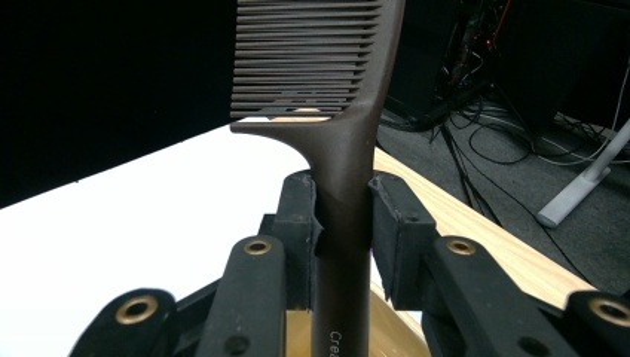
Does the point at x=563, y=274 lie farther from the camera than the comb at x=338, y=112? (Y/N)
Y
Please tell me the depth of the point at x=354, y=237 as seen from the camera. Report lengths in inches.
Depth: 3.5 inches.
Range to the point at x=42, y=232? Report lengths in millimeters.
Looks like 316 millimeters.
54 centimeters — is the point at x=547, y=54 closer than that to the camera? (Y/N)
N
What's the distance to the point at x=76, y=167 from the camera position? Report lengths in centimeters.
Looks like 46.4 centimeters.
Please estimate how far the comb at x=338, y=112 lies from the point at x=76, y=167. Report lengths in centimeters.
It's about 51.4 centimeters.
